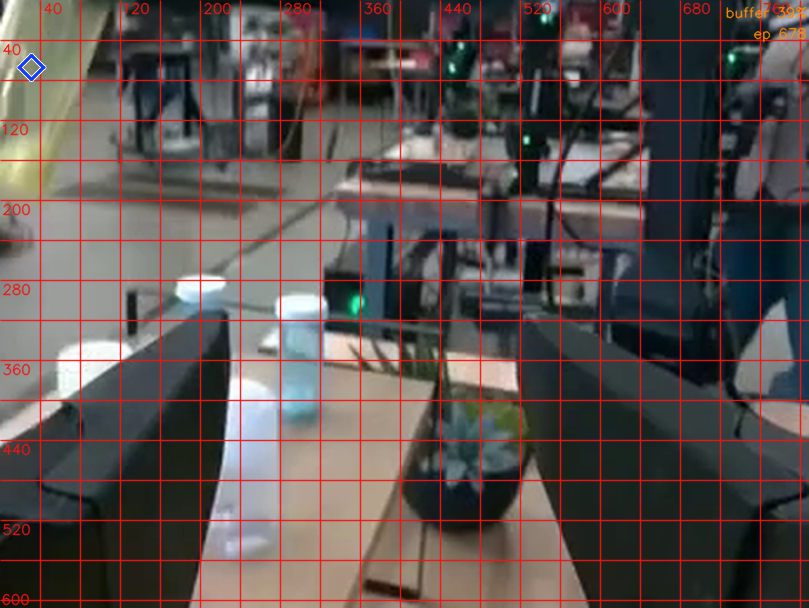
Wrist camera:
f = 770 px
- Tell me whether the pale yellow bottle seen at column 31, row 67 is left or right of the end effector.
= left
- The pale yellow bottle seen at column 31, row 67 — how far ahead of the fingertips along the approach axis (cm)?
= 9.4
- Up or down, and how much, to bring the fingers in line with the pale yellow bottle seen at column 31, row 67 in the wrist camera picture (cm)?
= up 2.6
